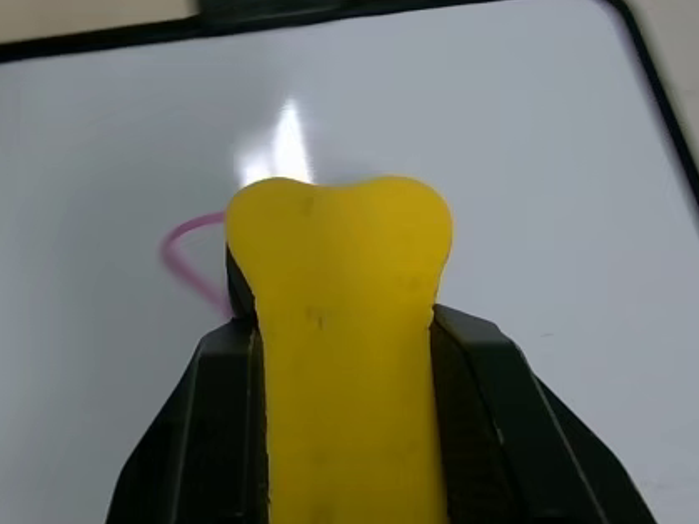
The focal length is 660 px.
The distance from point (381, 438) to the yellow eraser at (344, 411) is 0.006 m.
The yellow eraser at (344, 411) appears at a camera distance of 0.087 m.
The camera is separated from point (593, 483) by 0.067 m.
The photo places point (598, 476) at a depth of 0.067 m.
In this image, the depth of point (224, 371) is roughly 0.078 m.
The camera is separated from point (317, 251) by 0.097 m.
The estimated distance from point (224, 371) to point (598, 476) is 0.042 m.
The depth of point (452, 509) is 0.081 m.
